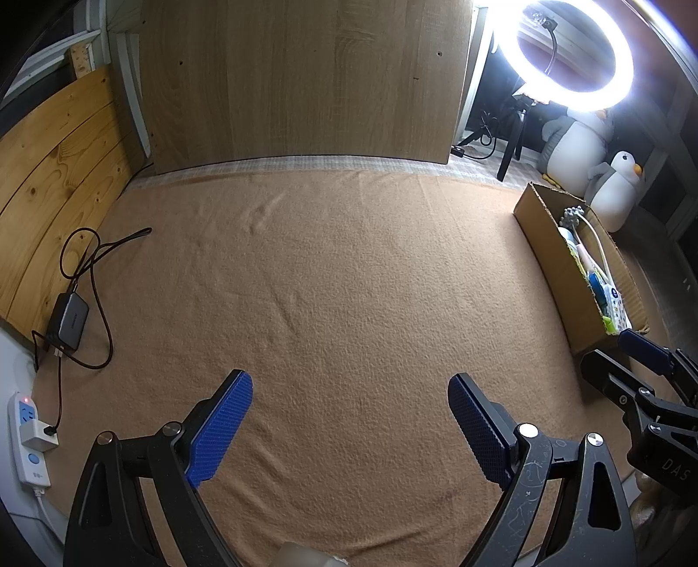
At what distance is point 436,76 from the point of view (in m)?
0.31

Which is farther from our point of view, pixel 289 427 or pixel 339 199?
pixel 339 199

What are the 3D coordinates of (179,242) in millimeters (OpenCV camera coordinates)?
(-220, -72, 291)

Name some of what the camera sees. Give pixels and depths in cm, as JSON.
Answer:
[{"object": "bare orange blanket", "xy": [339, 270], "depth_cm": 28.2}, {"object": "cardboard box", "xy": [562, 266], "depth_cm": 26.4}]

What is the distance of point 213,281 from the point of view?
264 millimetres

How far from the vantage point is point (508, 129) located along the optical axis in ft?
1.31

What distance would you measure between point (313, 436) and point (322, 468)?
2.8 centimetres

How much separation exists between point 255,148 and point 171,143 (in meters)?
0.17

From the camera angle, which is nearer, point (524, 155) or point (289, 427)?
point (289, 427)

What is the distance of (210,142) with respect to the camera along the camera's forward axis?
365mm

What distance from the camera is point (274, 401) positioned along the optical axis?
207mm

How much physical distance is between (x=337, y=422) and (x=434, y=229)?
25.8 centimetres

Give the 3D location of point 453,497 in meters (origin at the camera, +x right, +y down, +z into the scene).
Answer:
(0.087, 0.168, 0.168)

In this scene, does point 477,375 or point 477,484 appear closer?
point 477,484

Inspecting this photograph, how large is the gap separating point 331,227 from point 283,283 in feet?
0.31

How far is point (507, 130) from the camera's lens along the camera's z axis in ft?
1.32

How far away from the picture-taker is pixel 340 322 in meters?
0.25

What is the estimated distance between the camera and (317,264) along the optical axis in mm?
285
